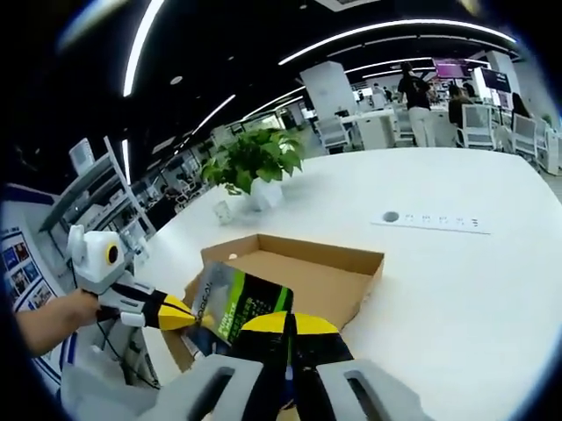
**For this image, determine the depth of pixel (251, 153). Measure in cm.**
55.3

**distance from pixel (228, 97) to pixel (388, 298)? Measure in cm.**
562.4

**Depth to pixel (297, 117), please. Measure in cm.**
512.3

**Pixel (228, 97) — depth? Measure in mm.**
4079

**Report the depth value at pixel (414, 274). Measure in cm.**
24.8

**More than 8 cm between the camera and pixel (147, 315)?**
yep

